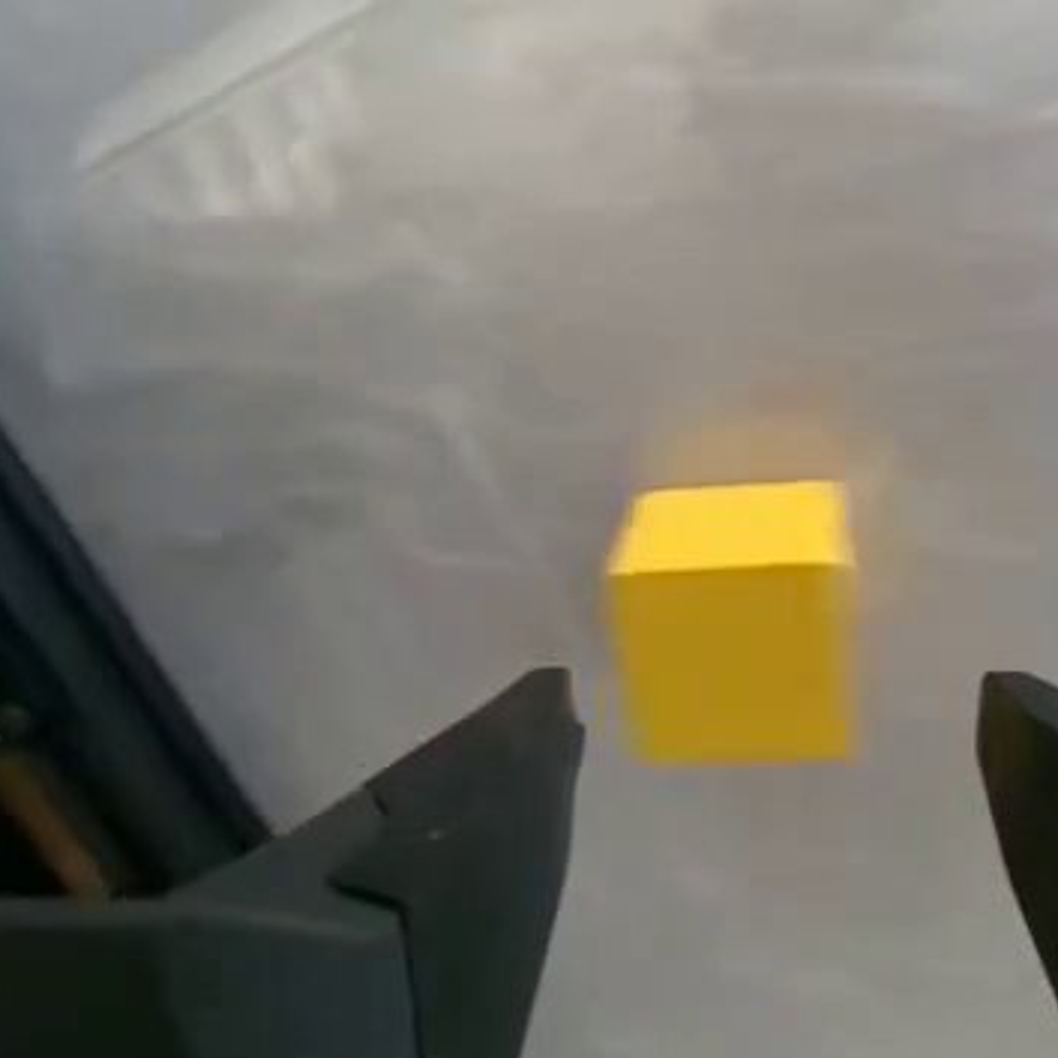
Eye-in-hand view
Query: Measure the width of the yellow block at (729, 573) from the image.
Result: 2.9 centimeters wide.
